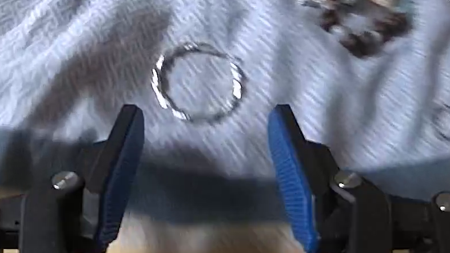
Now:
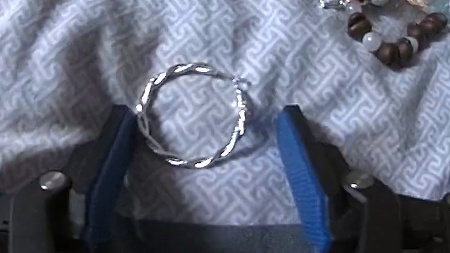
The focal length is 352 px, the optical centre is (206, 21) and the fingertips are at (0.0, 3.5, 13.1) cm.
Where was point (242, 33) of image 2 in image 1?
[235, 22]
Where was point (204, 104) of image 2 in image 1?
[205, 73]
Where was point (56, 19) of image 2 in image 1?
[87, 5]
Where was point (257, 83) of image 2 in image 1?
[247, 60]
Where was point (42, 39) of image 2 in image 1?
[76, 19]
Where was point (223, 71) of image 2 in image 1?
[220, 51]
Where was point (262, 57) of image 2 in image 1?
[251, 40]
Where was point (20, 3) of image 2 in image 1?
out of view
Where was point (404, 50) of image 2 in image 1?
[367, 42]
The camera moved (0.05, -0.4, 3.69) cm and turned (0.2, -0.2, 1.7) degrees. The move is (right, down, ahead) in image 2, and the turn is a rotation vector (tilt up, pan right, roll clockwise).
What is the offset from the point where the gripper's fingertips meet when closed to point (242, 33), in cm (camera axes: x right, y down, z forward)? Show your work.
Match in image 1: (235, 22)
Lens distortion: too large to triangulate
Estimated depth ≈ 13.5 cm
Right of the camera = (x - centre x) * depth / focal length = (242 - 206) * 13.5 / 352 = 1.4 cm
Down from the camera = (y - centre y) * depth / focal length = (33 - 21) * 13.5 / 352 = 0.5 cm
From the fingertips = (right, down, depth) - fingertips = (1.4, 0.5, 13.5) - (0.0, 3.5, 13.1) = (1.4, -3.0, 0.4) cm
Would closing now pinch that exact spot? no
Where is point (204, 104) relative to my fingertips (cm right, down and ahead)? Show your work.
Match in image 1: (205, 73)
Lens distortion: small
With the camera's turn undone = (205, 73) rotated by (-0.2, 0.2, -1.7) degrees = (208, 74)
Parallax in y = 74 - 104 = -30 px
Pixels from centre = 74 - 21 = 53 px
Depth = (focal length * move down - pixels from centre * move ahead) / parallax = (352 * (-0.4) - 53 * 3.69) / (-30) = (-140.8 - 195.57) / (-30) = -336.37 / (-30) = 11.2 cm
Right of the camera = (x - centre x) * depth / focal length = (204 - 206) * 11.2 / 352 = -0.1 cm
Down from the camera = (y - centre y) * depth / focal length = (104 - 21) * 11.2 / 352 = 2.6 cm
From the fingertips = (right, down, depth) - fingertips = (-0.1, 2.6, 11.2) - (0.0, 3.5, 13.1) = (-0.1, -0.9, -1.9) cm
Would closing now pinch that exact spot? maybe
